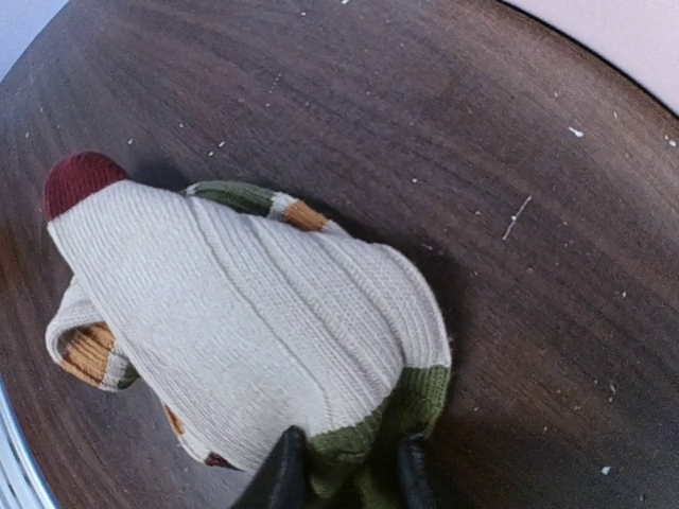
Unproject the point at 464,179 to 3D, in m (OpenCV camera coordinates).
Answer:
(0.039, -0.024, 0.113)

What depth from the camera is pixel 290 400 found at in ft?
0.262

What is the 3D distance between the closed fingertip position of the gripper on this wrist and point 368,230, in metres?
0.066

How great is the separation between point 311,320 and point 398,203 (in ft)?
0.174

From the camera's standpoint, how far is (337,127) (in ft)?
0.418

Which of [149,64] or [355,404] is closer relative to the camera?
[355,404]

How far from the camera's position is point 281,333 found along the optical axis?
0.264 ft

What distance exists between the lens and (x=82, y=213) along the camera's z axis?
0.306 feet

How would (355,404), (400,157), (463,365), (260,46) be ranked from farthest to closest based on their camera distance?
(260,46) > (400,157) > (463,365) > (355,404)

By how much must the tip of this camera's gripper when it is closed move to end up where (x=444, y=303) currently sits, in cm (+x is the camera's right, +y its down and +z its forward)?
(2.8, -3.9, 1.3)

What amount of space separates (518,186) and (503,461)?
0.088m

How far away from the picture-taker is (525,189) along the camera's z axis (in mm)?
108

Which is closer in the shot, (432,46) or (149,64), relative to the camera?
(432,46)

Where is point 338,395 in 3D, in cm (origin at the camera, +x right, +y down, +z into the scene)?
(-0.1, 3.2, 7.7)

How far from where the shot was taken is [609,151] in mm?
104

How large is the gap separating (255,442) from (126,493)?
90 mm

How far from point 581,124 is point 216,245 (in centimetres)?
13.1

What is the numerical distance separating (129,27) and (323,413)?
271 mm

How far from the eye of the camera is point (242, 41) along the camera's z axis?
0.153 meters

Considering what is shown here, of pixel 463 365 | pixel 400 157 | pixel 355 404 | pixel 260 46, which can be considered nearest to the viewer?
pixel 355 404

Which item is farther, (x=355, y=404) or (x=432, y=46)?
(x=432, y=46)

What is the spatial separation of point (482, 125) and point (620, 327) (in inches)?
3.29

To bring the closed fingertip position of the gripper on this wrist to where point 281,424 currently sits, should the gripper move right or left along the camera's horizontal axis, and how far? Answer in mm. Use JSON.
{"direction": "left", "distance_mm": 17}

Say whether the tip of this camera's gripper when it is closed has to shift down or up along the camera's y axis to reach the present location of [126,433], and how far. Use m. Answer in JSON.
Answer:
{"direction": "down", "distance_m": 0.019}

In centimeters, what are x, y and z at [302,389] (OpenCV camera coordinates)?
(-1.0, 3.2, 7.9)

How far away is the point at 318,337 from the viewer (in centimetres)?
8.0

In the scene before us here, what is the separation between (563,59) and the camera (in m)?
0.117
